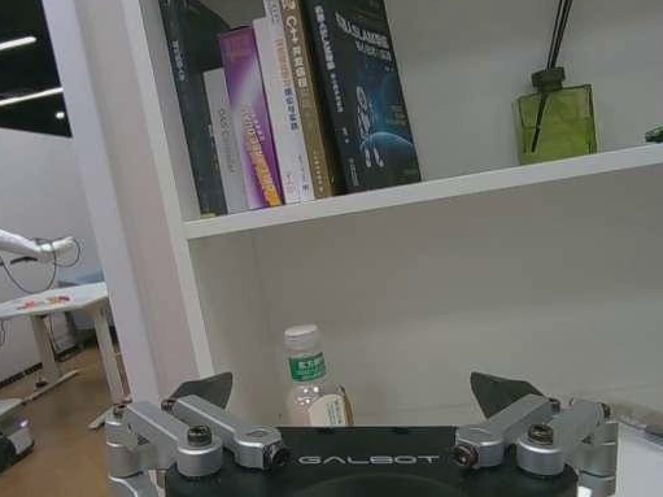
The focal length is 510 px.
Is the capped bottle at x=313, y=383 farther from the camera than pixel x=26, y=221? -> no
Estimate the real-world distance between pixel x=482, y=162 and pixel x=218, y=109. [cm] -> 36.9 centimeters
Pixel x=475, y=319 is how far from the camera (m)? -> 0.760 meters
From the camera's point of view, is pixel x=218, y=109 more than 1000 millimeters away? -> no
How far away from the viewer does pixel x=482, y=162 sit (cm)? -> 72.7 centimeters
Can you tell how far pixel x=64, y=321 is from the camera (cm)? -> 478.2 centimeters
